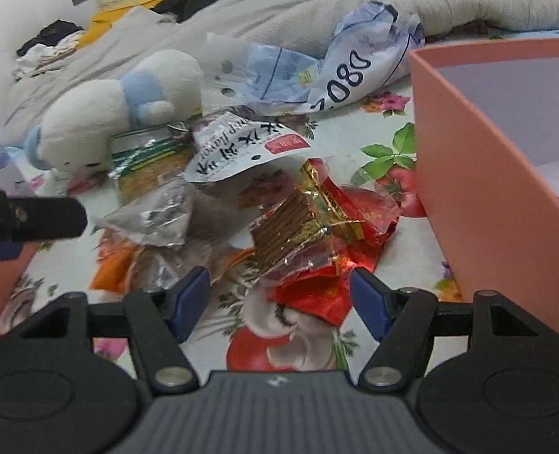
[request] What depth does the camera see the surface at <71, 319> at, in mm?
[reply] About 73mm.
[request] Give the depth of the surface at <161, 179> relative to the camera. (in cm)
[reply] Roughly 32.8cm from the viewpoint.
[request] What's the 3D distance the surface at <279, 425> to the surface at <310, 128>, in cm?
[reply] Roughly 35.2cm in a straight line.
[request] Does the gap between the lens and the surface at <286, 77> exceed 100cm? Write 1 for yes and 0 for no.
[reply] 0
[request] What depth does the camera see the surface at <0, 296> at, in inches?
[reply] About 10.7in.
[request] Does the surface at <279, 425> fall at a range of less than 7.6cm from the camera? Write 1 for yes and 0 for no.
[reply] 1
